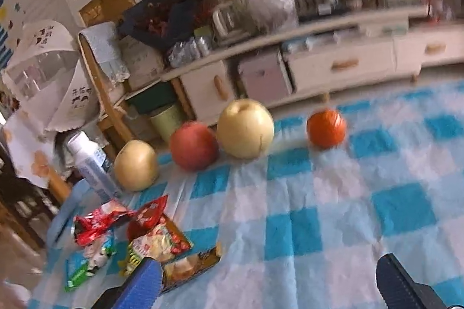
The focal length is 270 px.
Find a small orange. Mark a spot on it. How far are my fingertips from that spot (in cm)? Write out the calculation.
Where the fingertips would meet: at (273, 258), depth: about 12.9 cm
Small orange: at (325, 125), depth: about 31.8 cm
Forward = object depth - fingertip depth = 31.8 - 12.9 = 18.9 cm
Right of the fingertips: about 6.6 cm
Down from the fingertips: about -10.9 cm
Straight-line distance = sqrt(forward^2 + right^2 + down^2) = sqrt(18.9^2 + 6.6^2 + (-10.9)^2) = 22.8 cm
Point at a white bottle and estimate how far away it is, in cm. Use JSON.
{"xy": [92, 162], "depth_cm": 37.6}
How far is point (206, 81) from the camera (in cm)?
126.7
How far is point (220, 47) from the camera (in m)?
1.201
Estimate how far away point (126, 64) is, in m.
1.294
